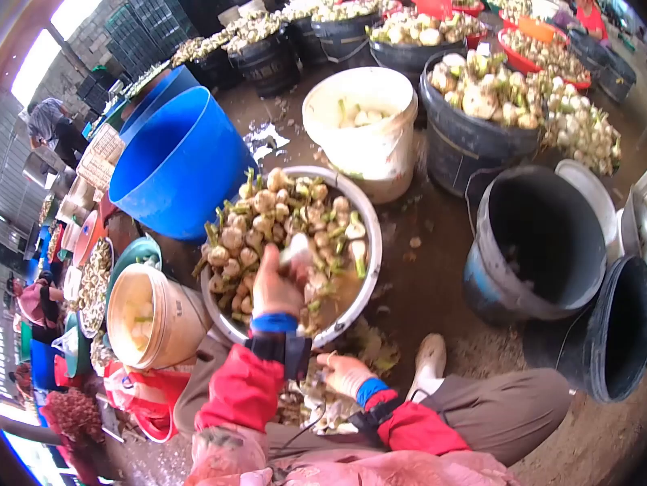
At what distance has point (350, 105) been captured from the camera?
0.746 meters

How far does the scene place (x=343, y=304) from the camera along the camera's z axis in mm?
620

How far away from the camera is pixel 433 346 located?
569 millimetres

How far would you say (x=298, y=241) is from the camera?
1.390 ft

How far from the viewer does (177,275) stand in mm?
1060

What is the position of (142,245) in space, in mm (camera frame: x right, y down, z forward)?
(-894, 20, 990)

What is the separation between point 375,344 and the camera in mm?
624

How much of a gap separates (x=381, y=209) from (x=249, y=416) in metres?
0.744

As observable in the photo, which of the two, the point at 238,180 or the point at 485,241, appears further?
the point at 238,180

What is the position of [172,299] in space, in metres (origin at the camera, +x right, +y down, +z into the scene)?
(-0.407, 0.154, 0.569)

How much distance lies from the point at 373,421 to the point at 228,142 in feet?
2.926

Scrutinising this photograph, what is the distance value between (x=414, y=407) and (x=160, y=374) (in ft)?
2.083

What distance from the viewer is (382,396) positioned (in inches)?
13.84

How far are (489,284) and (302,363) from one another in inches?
15.33

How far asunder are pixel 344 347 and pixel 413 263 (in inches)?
13.00

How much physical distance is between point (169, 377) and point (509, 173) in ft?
3.144

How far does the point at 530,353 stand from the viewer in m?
0.452

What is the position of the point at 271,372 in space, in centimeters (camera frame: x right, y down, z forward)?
(-7.1, 17.5, 29.7)

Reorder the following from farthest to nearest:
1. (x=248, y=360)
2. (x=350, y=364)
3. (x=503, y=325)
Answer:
(x=503, y=325) → (x=350, y=364) → (x=248, y=360)

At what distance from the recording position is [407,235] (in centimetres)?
77.7

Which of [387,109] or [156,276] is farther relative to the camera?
[387,109]

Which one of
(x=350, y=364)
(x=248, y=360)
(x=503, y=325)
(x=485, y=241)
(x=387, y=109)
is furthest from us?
(x=387, y=109)
